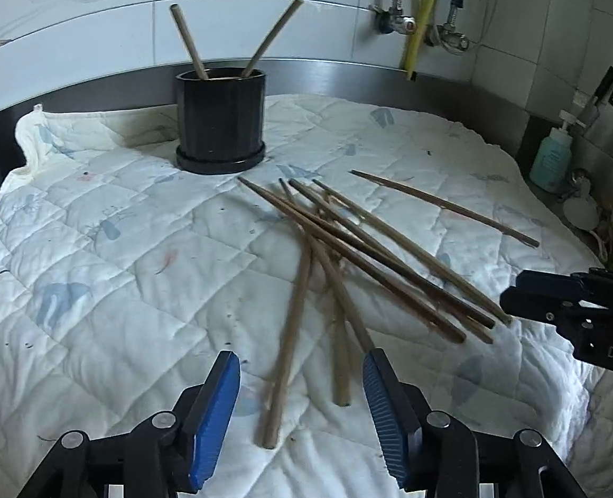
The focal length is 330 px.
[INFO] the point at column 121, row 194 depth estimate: 31 cm
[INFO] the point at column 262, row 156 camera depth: 39 cm
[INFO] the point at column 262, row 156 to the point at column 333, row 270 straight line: 21 cm
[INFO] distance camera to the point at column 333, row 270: 24 cm
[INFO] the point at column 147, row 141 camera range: 42 cm
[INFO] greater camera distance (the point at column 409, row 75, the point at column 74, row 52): the point at column 409, row 75
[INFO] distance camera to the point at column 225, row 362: 10 cm
